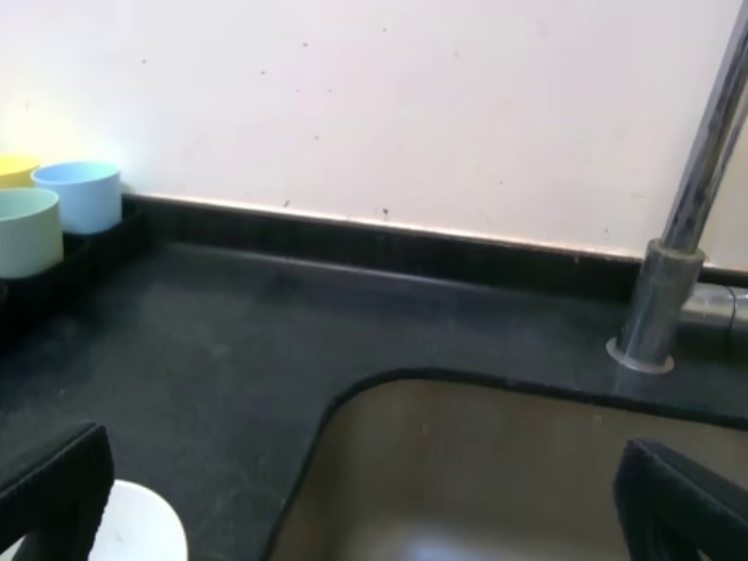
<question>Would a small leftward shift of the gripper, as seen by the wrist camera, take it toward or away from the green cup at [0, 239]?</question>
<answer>Toward</answer>
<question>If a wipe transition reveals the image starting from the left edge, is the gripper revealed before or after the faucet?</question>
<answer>Before</answer>
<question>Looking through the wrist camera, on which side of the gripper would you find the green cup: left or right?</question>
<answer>Left</answer>
